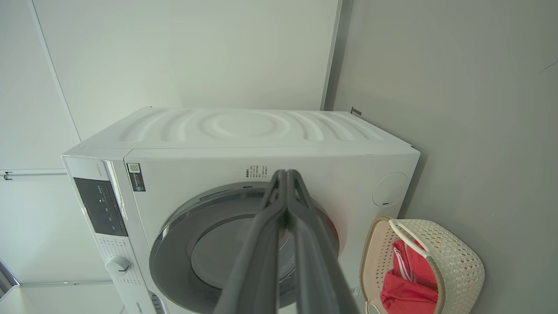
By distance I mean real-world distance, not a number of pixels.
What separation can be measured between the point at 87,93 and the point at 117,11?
0.28m

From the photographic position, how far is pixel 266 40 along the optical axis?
29.86 inches

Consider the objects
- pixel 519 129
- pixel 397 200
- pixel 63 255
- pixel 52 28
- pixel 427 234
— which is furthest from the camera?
pixel 63 255

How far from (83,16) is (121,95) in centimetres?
25.3

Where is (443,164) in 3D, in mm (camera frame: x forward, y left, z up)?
(404, -316, -17)

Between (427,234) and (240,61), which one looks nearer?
(427,234)

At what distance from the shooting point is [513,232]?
0.28m

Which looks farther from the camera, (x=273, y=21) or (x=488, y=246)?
(x=273, y=21)

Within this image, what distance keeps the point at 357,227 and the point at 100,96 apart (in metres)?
0.90

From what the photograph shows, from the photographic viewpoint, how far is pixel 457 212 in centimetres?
37.6

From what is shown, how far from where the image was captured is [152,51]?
0.70m

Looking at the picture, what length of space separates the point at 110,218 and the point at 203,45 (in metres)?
0.59

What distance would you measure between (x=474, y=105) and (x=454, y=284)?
0.948 feet

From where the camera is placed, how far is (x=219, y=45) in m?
0.72

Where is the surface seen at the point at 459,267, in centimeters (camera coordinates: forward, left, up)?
(33.0, -29.0, -18.0)

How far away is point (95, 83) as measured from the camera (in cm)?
69.2

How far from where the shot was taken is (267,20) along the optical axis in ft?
2.40

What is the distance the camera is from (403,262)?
0.47 meters

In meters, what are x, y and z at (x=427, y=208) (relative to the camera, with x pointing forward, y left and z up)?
(0.439, -0.309, -0.110)

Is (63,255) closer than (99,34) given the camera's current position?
No

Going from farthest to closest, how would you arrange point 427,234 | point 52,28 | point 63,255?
point 63,255
point 52,28
point 427,234

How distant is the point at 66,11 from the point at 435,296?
122.7cm

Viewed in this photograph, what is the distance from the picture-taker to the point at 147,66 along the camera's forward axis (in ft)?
2.34
